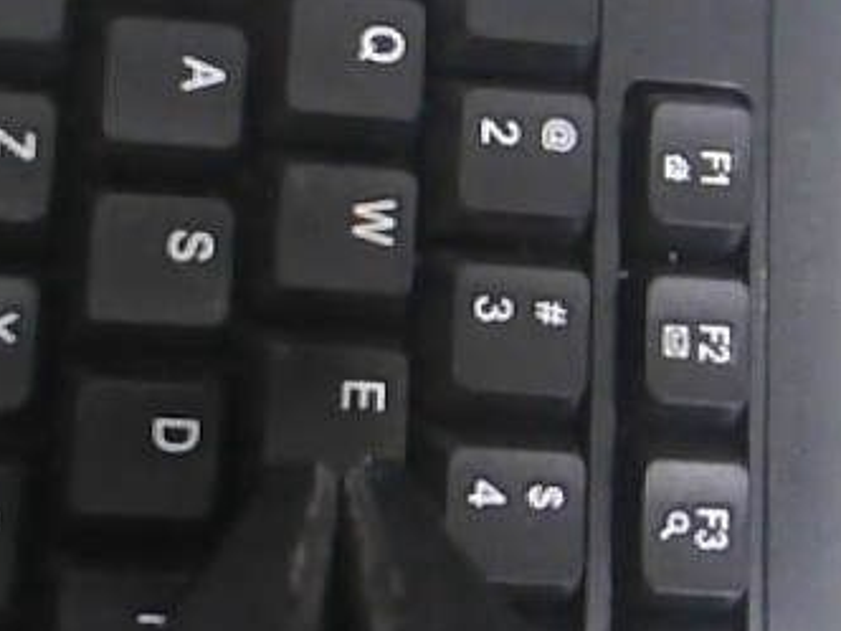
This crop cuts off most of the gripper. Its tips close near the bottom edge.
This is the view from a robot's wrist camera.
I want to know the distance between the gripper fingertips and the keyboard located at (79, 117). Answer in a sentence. Measured at the fingertips, my distance to the keyboard located at (79, 117) is 5.7 centimetres.
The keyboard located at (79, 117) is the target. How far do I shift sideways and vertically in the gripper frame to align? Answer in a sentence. The alignment correction needed for the keyboard located at (79, 117) in the gripper's own frame is 2.7 centimetres left and 4.3 centimetres up.
